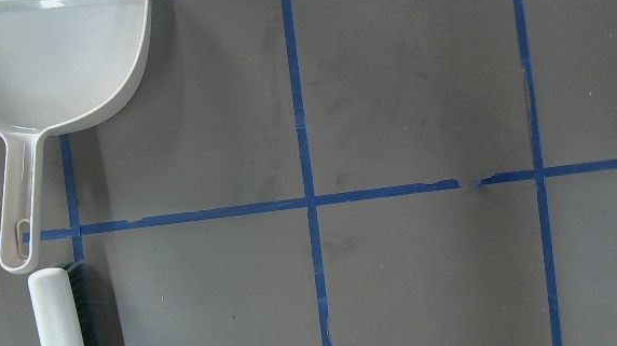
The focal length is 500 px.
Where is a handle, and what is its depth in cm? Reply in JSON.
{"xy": [21, 206], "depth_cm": 46.2}
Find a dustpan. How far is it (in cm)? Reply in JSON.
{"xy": [30, 63], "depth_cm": 51.2}
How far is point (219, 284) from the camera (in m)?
0.519
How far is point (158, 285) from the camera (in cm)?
51.8
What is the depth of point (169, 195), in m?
0.516
